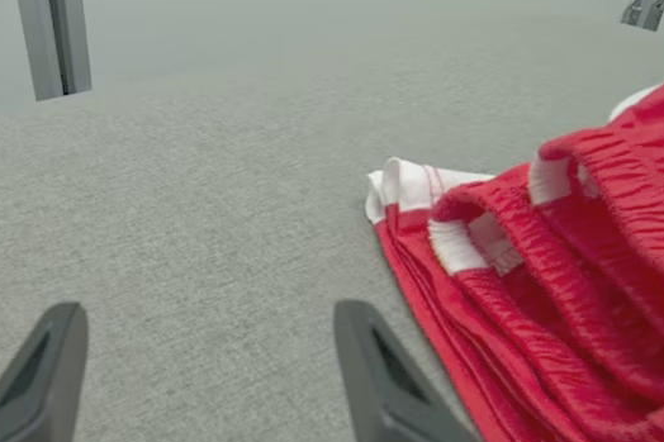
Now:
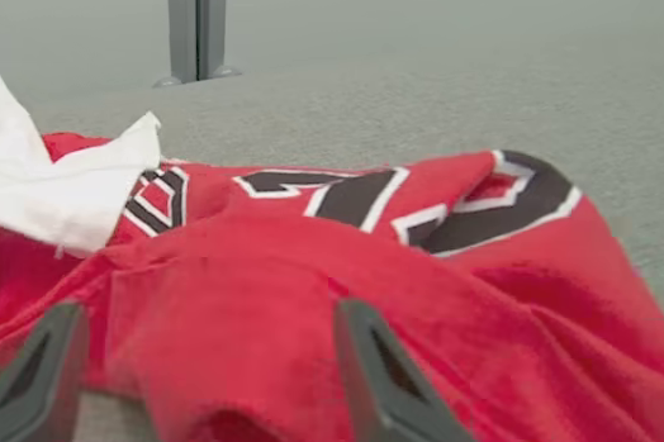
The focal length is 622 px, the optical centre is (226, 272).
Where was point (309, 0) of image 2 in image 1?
[172, 16]
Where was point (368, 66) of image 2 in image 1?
[213, 67]
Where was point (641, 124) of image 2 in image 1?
[483, 100]
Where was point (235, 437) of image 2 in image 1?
out of view
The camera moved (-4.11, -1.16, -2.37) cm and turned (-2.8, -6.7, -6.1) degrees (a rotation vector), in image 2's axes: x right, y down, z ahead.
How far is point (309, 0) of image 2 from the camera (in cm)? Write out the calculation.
Same point in image 1: (172, 16)
Lens distortion: small
Corrected for the turn = (172, 16) rotated by (2.8, 6.7, 6.1) degrees = (274, -21)
Disparity in x = 274 − 309 = -35 px
Pixels from centre = 274 − 226 = 48 px
Depth = (focal length × move right − pixels from centre × move ahead) ÷ disparity = (622 × (-4.11) − 48 × (-2.37)) ÷ (-35) = (-2556.42 − (-113.76)) ÷ (-35) = -2442.66 ÷ (-35) = 69.8 cm
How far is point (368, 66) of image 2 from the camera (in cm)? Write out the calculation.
Same point in image 1: (213, 67)
Lens distortion: small
Corrected for the turn = (213, 67) rotated by (2.8, 6.7, 6.1) degrees = (310, 35)
Disparity in x = 310 − 368 = -58 px
Pixels from centre = 310 − 226 = 84 px
Depth = (focal length × move right − pixels from centre × move ahead) ÷ disparity = (622 × (-4.11) − 84 × (-2.37)) ÷ (-58) = (-2556.42 − (-199.08)) ÷ (-58) = -2357.34 ÷ (-58) = 40.6 cm
